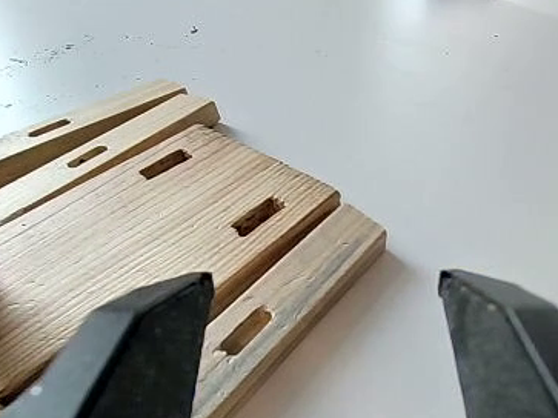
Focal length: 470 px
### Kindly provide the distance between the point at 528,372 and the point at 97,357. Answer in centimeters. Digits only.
6

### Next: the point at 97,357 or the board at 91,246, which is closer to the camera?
point at 97,357

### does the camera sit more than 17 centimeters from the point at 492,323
no

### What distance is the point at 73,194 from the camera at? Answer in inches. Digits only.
10

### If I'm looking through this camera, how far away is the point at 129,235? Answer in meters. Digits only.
0.24

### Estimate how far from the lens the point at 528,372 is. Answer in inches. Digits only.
2

